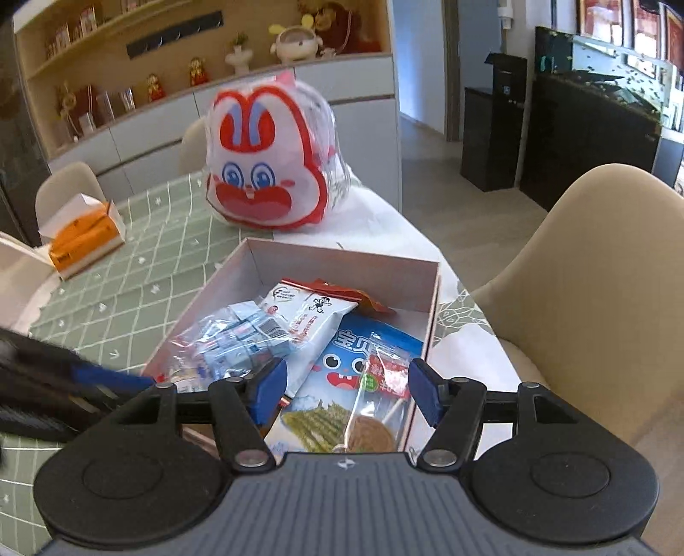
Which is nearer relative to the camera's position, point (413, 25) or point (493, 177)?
point (493, 177)

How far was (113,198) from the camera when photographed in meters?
1.16

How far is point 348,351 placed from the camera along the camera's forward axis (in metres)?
0.24

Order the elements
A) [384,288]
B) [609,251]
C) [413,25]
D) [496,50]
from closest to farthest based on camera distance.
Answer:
[384,288], [609,251], [496,50], [413,25]

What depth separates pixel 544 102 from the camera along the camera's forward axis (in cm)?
148.6

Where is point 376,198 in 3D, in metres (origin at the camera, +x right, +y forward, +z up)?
(0.043, 0.452, 0.132)

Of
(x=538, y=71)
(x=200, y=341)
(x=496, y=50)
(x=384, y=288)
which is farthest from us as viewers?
(x=496, y=50)

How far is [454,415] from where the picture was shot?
7.3cm

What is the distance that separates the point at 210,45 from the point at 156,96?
348mm

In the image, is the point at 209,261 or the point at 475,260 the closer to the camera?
the point at 209,261

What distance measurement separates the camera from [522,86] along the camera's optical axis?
1.54 m

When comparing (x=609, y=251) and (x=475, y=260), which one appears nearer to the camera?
(x=609, y=251)

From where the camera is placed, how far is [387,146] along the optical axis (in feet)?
4.49

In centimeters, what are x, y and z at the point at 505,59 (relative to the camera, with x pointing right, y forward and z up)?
(103.3, 148.0, 149.6)

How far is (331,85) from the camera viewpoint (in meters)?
1.13

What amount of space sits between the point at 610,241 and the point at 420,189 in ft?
6.14

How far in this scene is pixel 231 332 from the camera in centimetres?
22.4

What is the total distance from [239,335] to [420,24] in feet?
11.20

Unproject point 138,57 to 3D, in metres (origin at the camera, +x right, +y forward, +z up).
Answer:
(-0.998, 0.971, 1.108)

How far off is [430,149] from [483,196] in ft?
3.11

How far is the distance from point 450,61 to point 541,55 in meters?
1.25

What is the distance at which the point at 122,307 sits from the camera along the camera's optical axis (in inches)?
14.16

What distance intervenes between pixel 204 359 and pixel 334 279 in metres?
0.15
